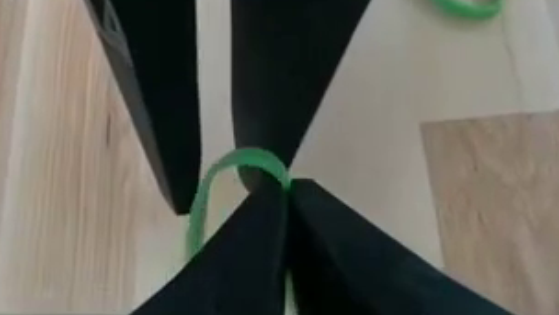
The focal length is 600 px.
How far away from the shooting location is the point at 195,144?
0.354 ft

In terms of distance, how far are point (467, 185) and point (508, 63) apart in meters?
0.04

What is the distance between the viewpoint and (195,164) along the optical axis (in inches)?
4.36

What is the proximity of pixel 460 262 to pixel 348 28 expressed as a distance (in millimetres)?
88

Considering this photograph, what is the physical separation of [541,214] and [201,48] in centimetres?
11.5

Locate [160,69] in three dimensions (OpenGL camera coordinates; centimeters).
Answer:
(-2.0, 1.5, -9.6)

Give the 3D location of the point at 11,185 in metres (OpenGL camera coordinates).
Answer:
(-0.086, -0.009, -0.186)

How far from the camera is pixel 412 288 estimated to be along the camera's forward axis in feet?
0.23

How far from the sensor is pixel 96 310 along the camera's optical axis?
0.17 metres

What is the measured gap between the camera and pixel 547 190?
0.17 meters

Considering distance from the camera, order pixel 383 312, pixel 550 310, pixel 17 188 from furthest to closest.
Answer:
pixel 17 188 > pixel 550 310 > pixel 383 312

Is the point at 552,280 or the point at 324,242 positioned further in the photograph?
the point at 552,280

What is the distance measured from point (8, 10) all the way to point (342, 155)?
0.13 m

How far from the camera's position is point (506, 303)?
0.17 metres

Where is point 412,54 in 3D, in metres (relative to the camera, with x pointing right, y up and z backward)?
(0.042, 0.033, -0.192)

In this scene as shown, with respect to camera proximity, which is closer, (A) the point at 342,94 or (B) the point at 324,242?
(B) the point at 324,242

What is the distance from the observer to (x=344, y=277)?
73mm

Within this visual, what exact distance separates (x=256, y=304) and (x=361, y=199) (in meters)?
0.12

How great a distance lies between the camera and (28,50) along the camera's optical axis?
202mm

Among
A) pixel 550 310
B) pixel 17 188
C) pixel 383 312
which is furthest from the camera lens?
pixel 17 188

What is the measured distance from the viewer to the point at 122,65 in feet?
0.33

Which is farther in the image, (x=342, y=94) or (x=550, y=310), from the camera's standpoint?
(x=342, y=94)

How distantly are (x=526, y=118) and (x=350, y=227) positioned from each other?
0.12 m
